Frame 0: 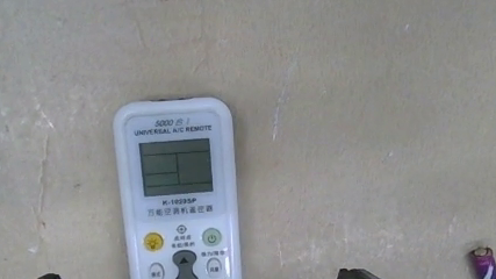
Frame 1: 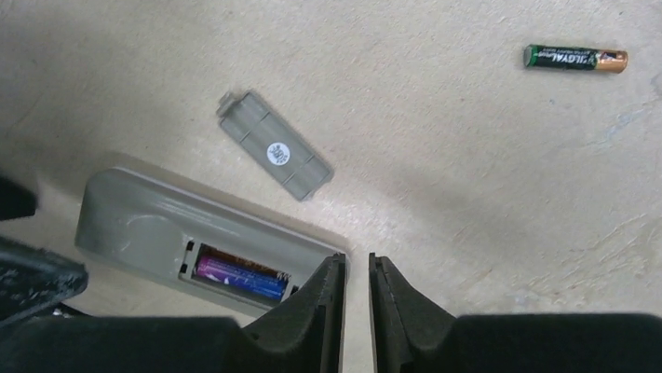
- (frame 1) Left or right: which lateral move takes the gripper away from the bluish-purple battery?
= right
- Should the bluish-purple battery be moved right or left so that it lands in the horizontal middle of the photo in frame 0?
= left
